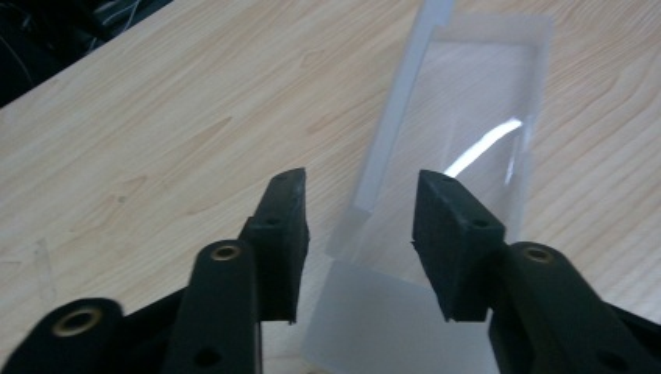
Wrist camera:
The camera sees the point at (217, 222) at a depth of 20 cm.
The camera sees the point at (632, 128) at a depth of 17 cm.
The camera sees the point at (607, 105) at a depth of 18 cm.
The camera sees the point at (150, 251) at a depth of 21 cm.
